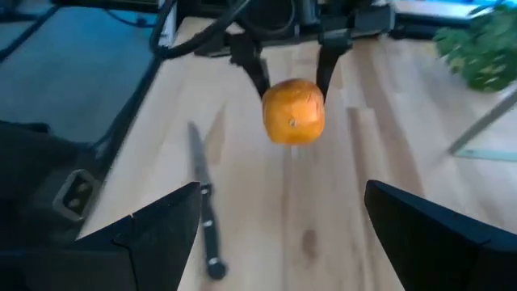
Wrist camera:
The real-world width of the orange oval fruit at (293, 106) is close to 2 inches.
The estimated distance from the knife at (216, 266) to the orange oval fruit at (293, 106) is 7 inches.
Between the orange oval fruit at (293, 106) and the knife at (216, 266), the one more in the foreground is the orange oval fruit.
